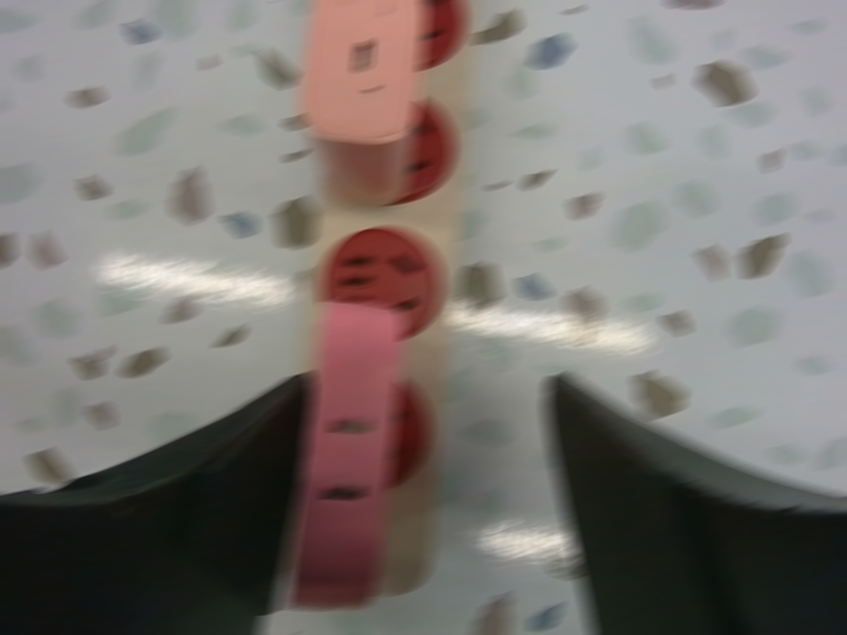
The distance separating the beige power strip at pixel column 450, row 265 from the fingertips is 4.0 centimeters.
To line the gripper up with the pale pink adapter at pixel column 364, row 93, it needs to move 1.5 centimeters to the left.
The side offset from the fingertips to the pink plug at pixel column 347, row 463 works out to 1.6 centimeters to the left.
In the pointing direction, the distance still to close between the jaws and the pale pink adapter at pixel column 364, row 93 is 3.7 centimeters.
